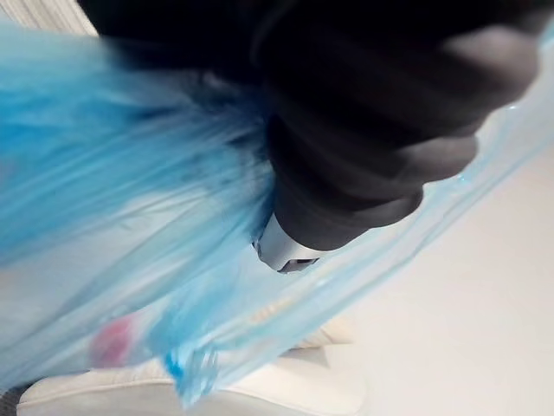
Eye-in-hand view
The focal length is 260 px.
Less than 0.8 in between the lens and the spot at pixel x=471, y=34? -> No
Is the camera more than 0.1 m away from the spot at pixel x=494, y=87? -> No
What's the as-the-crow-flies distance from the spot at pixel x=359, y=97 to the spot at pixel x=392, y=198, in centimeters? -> As the crow flies, the spot at pixel x=359, y=97 to the spot at pixel x=392, y=198 is 4.0 cm.
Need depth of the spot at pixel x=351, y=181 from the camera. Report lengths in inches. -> In camera coordinates, the spot at pixel x=351, y=181 has a depth of 3.2 in.
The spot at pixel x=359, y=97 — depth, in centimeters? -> The distance between the lens and the spot at pixel x=359, y=97 is 6.0 cm.
